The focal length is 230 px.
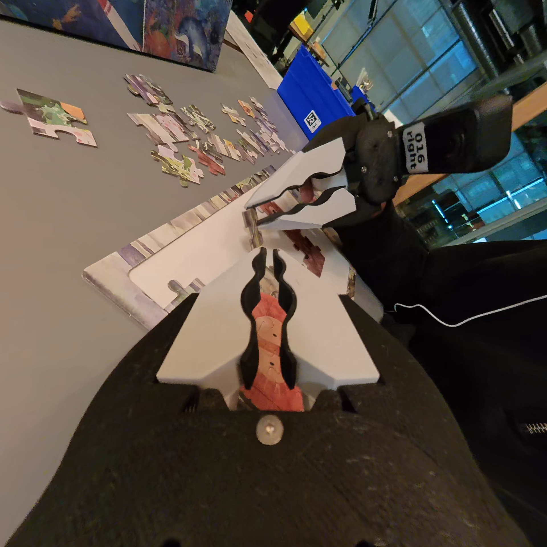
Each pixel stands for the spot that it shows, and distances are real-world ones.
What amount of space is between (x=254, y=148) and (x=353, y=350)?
0.338 m

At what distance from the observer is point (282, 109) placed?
1.773 ft

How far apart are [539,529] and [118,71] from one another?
46.3cm

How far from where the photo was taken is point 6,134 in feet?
0.410

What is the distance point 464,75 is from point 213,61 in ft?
21.997

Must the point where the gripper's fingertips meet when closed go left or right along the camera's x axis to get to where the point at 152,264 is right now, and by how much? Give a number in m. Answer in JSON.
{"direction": "left", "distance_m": 0.077}

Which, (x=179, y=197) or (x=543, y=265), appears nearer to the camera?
(x=179, y=197)

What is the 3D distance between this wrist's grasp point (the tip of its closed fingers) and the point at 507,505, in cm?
23.3

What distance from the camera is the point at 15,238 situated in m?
0.107

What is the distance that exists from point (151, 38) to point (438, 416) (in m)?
0.386

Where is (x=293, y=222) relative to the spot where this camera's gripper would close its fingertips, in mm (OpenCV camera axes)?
(17, -29, 44)

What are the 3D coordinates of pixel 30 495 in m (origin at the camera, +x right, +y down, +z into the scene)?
(-0.083, 0.076, 0.078)

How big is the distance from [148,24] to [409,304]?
0.474 meters

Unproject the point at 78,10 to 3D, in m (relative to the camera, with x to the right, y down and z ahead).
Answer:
(-0.157, -0.212, 0.185)

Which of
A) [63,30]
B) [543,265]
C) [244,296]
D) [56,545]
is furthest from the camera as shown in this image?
[543,265]

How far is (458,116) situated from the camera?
0.154m

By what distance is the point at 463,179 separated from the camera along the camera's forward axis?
15.530 ft

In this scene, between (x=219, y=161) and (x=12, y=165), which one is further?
(x=219, y=161)

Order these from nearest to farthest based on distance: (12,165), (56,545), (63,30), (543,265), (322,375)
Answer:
(56,545) → (322,375) → (12,165) → (63,30) → (543,265)

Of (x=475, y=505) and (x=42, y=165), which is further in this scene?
(x=42, y=165)

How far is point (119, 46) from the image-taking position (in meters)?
0.226

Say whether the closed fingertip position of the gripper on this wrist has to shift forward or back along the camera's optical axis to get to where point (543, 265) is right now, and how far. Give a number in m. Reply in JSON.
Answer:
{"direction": "forward", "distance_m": 0.091}

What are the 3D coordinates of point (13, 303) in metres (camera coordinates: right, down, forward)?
(-0.110, 0.013, 0.097)

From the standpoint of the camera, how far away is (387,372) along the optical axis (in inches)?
2.61

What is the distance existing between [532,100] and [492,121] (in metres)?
3.074

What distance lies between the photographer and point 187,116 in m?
0.255

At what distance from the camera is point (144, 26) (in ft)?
0.768
